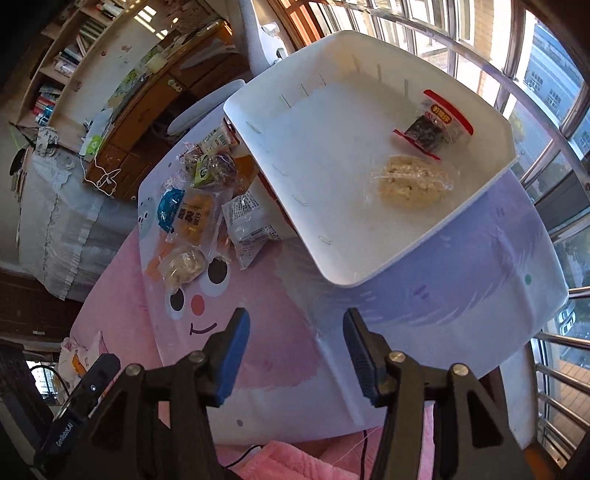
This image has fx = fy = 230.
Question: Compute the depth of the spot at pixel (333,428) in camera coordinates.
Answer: About 22.0 centimetres from the camera.

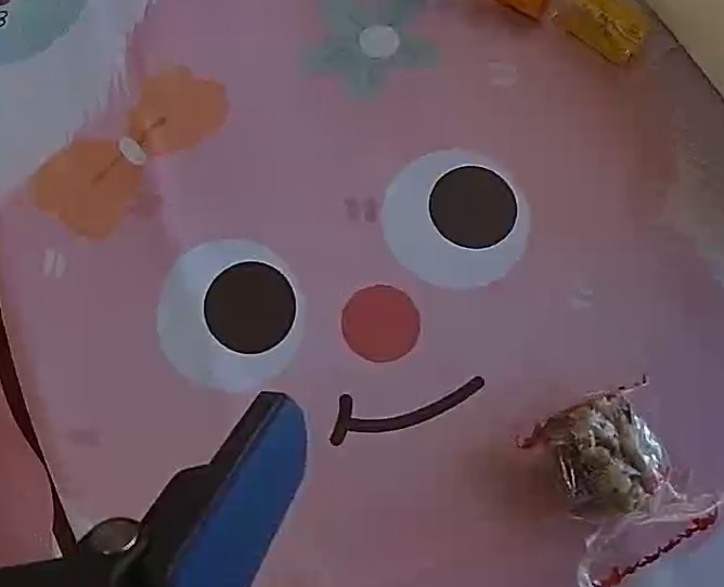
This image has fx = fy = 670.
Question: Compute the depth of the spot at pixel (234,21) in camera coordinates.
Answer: About 33.9 centimetres from the camera.

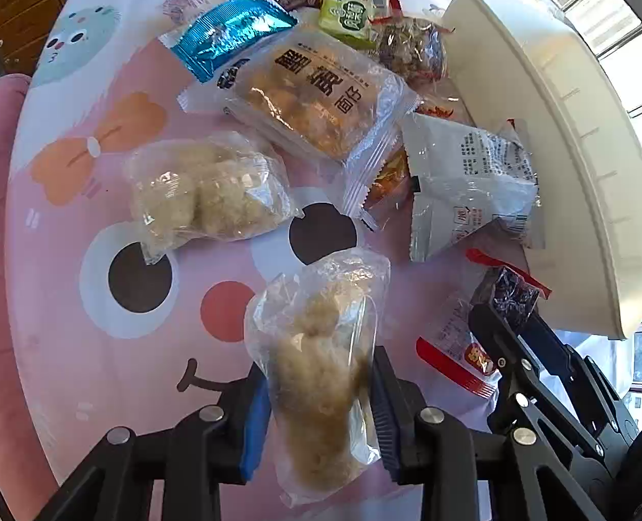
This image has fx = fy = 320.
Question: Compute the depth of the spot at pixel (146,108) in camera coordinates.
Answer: About 17.7 centimetres from the camera.

